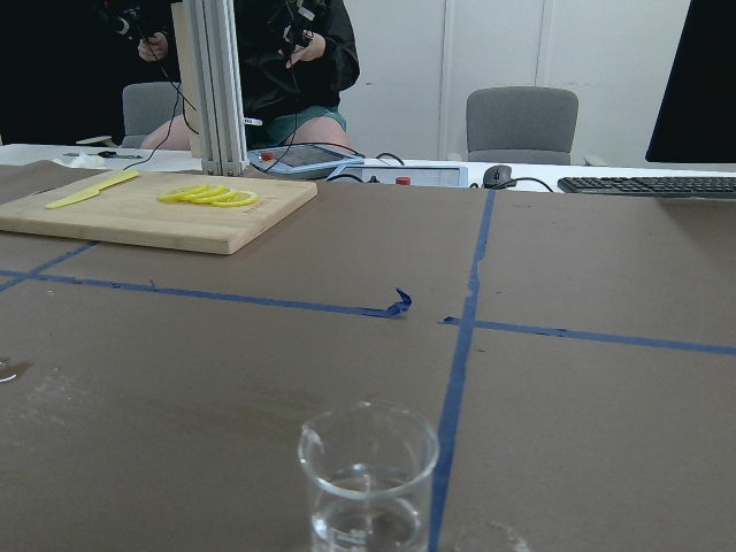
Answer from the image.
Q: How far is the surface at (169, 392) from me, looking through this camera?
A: The camera is 32.2 cm from the surface at (169, 392).
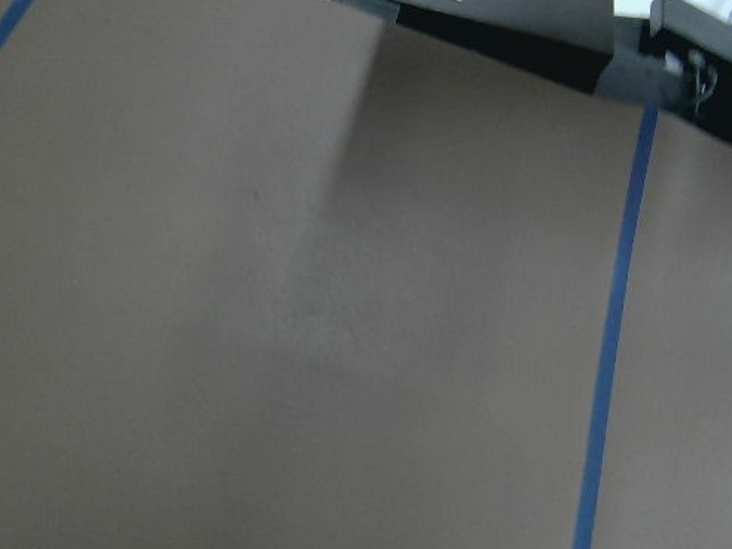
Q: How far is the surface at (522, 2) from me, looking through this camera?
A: The camera is 56.2 cm from the surface at (522, 2).
